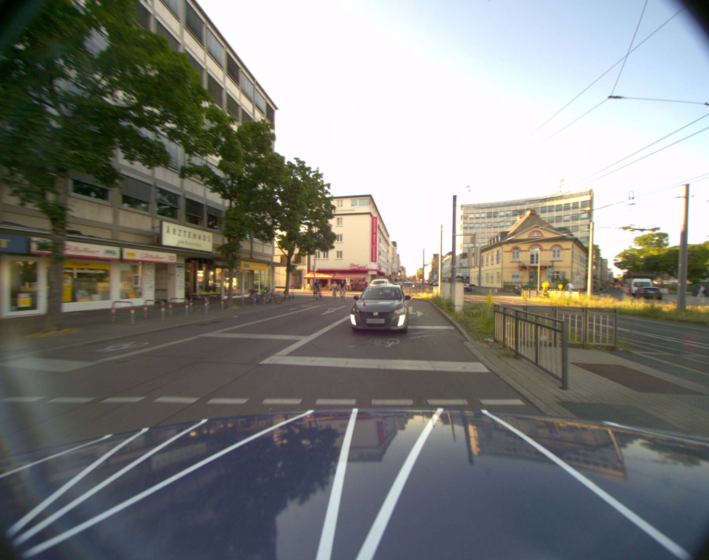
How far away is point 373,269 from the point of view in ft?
134

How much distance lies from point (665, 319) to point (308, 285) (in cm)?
3961

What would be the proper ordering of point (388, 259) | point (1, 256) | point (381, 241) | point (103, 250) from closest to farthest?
point (1, 256) < point (103, 250) < point (381, 241) < point (388, 259)

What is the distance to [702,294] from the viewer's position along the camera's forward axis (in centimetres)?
2452

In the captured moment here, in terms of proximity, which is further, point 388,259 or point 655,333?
point 388,259

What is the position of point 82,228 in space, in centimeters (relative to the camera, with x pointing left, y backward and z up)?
(1195, -1111, 227)

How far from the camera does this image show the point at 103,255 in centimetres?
1049

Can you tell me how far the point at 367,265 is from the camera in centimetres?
4006

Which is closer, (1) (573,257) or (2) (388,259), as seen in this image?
(1) (573,257)

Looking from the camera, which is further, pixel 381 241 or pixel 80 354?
pixel 381 241

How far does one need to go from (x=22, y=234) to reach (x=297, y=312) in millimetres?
10304

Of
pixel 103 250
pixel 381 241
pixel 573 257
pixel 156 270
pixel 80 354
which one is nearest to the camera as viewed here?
pixel 80 354

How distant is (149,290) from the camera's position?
13.9m

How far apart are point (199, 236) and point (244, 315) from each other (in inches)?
246

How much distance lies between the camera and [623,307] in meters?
14.6

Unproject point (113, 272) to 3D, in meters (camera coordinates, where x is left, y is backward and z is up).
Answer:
(11.71, -12.25, 0.34)

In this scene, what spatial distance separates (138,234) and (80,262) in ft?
9.13

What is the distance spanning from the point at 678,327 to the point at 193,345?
57.4 feet

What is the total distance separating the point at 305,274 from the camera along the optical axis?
4457 cm

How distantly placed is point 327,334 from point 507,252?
46544 mm

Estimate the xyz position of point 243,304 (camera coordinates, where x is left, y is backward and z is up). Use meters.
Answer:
(7.68, -17.31, -1.70)

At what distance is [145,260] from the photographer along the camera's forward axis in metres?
12.2

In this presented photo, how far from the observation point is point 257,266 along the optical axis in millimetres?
20800
